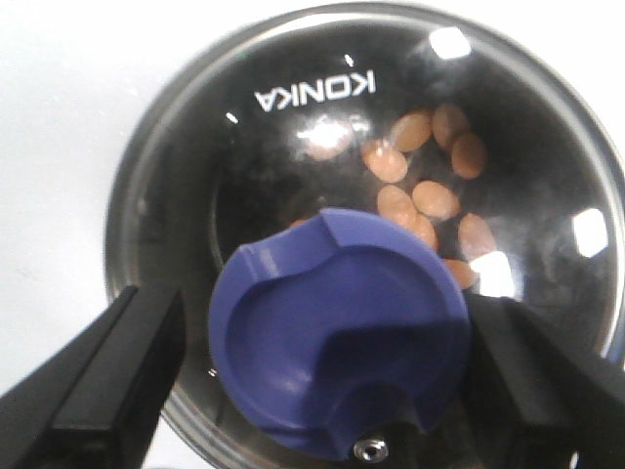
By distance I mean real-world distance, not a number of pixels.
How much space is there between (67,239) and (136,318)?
0.669ft

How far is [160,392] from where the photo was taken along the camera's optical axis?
0.09 m

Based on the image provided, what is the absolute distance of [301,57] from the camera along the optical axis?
0.547 feet

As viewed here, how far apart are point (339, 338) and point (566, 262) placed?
0.12 metres

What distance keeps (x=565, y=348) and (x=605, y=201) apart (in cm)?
10.2

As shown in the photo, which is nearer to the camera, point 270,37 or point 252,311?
point 252,311

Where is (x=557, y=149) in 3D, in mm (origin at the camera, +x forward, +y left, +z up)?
(166, -84, 22)

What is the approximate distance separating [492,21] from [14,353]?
1.045 feet

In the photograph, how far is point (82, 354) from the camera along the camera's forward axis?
81mm

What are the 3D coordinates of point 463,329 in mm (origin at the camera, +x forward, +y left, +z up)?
(92, -29, -22)

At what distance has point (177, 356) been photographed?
0.10m

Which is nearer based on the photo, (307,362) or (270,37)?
(307,362)

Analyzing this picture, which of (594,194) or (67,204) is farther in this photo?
(67,204)

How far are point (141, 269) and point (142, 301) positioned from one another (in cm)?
9.0

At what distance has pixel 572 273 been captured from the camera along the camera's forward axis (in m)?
0.17

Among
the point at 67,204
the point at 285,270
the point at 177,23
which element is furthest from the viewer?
the point at 67,204

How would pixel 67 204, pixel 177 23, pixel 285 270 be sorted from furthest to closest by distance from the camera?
pixel 67 204 > pixel 177 23 > pixel 285 270

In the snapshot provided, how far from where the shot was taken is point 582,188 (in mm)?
165

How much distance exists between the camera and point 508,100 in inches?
6.65

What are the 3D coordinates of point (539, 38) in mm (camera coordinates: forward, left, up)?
(234, -110, 84)

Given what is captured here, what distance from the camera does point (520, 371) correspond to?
8.3 centimetres

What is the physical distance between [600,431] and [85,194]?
258 millimetres

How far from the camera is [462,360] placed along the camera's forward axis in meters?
0.09
